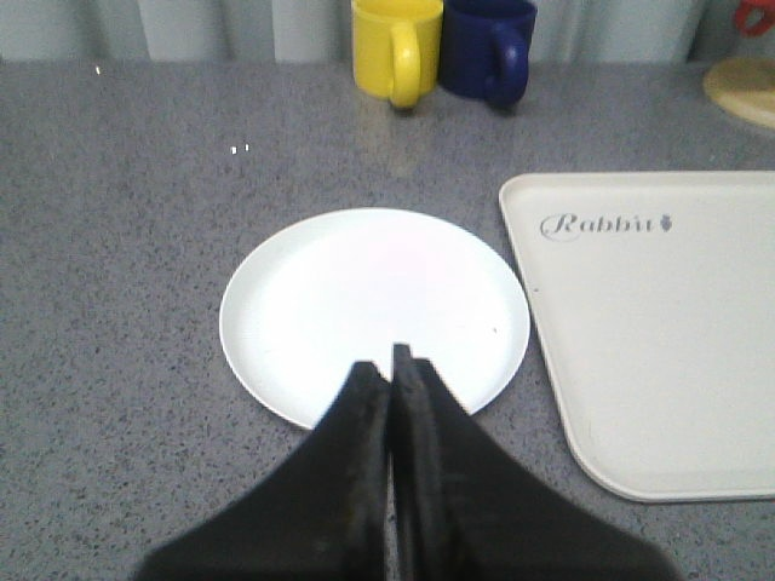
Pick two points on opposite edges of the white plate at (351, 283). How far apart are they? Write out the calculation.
True span ≈ 18.3 cm
Opposite edges: (221, 327), (525, 300)
Apparent span = √((525 - 221)² + (327 - 300)²) = 305 px
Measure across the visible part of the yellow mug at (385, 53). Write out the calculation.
True span ≈ 8.4 cm
Opposite edges: (352, 53), (438, 53)
Apparent span = 438 - 352 = 86 px
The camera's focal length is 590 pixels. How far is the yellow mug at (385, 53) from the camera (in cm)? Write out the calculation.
Depth = focal length × true span / apparent span = 590 × 8.4 / 86 = 57.6 cm
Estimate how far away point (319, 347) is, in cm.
35.7
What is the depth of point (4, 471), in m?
0.300
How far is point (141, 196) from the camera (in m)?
0.468
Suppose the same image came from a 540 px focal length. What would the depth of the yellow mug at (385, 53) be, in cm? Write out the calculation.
Depth = focal length × true span / apparent span = 540 × 8.4 / 86 = 52.7 cm
